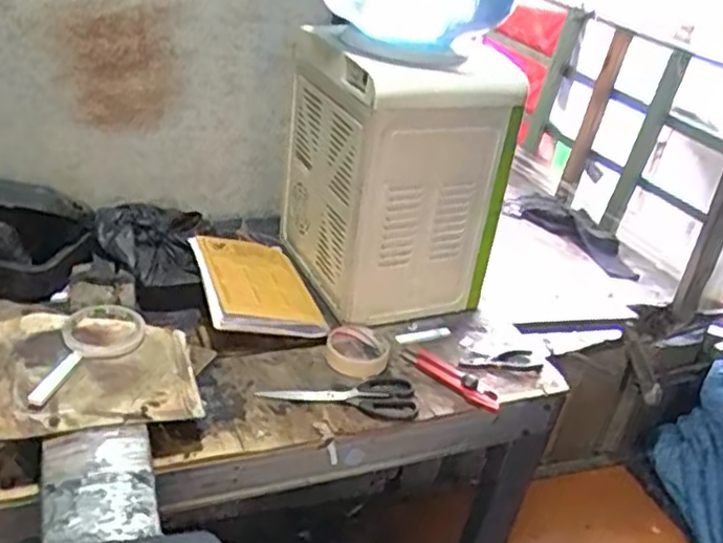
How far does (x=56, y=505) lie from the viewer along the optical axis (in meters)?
0.64

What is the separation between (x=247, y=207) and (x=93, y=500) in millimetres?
721

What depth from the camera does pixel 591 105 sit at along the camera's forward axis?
1.70 m

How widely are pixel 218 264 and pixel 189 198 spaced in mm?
331

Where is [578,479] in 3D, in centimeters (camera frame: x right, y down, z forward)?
(56.2, 53.7, 188.6)

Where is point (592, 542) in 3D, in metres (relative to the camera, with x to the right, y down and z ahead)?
(0.555, 0.651, 1.754)

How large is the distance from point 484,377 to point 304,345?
23.1cm

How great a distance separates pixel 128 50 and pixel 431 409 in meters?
0.72

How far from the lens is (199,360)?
0.90 metres

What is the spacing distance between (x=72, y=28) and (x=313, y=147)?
1.378 feet

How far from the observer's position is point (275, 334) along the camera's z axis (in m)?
0.91

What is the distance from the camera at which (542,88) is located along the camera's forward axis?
1.90 m

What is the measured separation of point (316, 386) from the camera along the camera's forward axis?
882mm

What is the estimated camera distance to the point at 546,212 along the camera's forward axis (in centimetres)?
188.7

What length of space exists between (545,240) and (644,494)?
27.11 inches

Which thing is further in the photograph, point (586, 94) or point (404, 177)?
point (586, 94)

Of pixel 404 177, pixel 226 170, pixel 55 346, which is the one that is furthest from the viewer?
pixel 226 170

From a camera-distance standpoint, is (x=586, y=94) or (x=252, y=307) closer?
(x=252, y=307)

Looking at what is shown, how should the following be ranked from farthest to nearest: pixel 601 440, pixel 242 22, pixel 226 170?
pixel 601 440, pixel 226 170, pixel 242 22

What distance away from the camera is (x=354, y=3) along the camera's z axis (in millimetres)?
778

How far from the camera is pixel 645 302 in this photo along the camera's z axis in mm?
1814

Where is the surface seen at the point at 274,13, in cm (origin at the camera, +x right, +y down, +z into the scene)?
(-13.4, -39.7, 112.1)

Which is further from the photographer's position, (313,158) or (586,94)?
(586,94)
